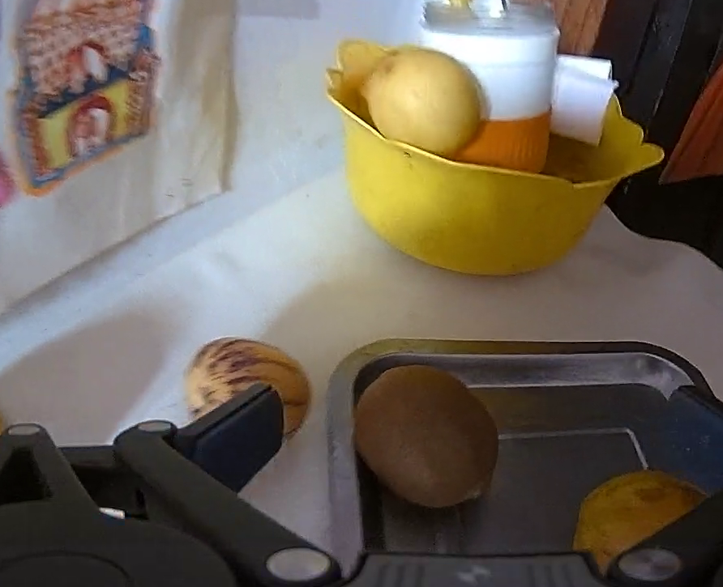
(1) Let me know the depth of the metal tray seen at x=549, y=355.
A) 31 centimetres
B) 44 centimetres
Solution: A
(2) Does the surface at x=98, y=179 fall at a range of less than 60 centimetres from the camera?
A) No
B) Yes
Solution: B
(3) Can you tell me whether the surface at x=172, y=405 or the brown kiwi seen at x=424, y=436 is closer to the camera?
A) the brown kiwi seen at x=424, y=436
B) the surface at x=172, y=405
Solution: A
(4) Looking at this photo, what's the depth of the yellow-brown pear seen at x=635, y=509?
A) 12 centimetres
B) 20 centimetres
Solution: B
(5) Please report the distance between the lens and the surface at x=604, y=213.
A) 24 centimetres
B) 45 centimetres
Solution: B
(6) Depth estimate for the surface at x=19, y=87, please.
A) 4 centimetres
B) 12 centimetres
C) 22 centimetres
D) 7 centimetres
Solution: C
(7) Next: the surface at x=623, y=80 or the surface at x=264, y=304, which is closer to the camera?
A) the surface at x=623, y=80
B) the surface at x=264, y=304
Solution: B
